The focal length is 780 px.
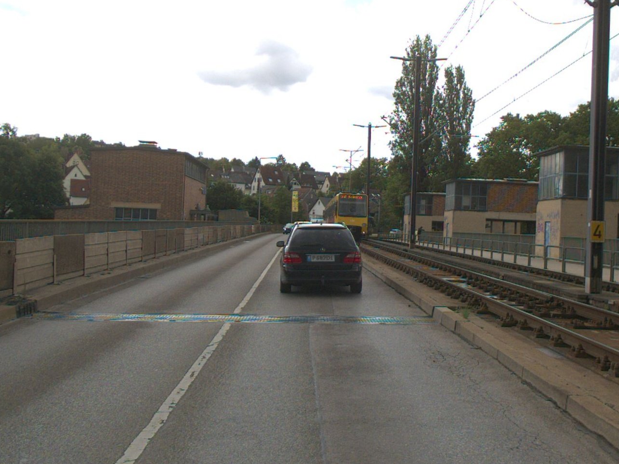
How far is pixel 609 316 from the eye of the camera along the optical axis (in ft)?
38.6

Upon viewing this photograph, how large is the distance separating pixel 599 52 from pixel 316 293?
7325 mm

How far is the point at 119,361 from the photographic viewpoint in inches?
327

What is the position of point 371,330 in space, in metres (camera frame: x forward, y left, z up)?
(10.98, -0.88, -1.32)

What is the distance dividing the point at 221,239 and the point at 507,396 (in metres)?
41.2

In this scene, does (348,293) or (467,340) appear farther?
(348,293)

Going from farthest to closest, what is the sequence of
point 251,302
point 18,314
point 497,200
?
point 497,200 → point 251,302 → point 18,314

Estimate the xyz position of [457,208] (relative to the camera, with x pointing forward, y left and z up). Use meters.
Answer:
(65.52, -12.44, 1.91)

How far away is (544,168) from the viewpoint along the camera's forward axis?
41.2 metres

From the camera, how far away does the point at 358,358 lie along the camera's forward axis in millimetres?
8599

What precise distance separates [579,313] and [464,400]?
718 centimetres

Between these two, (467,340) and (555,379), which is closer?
(555,379)

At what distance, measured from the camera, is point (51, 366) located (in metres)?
8.09

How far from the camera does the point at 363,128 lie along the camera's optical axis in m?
67.0

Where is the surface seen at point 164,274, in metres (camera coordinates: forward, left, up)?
(21.11, 3.90, -1.10)

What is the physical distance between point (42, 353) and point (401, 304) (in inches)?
290

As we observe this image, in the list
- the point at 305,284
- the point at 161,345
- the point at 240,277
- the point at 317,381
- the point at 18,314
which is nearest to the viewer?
the point at 317,381

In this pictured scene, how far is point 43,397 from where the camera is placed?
647cm

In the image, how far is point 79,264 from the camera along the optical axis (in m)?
17.0

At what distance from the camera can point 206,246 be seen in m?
38.3

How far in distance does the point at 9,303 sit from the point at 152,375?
5.10 metres

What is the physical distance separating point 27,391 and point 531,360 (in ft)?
15.4

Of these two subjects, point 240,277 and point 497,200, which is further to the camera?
point 497,200
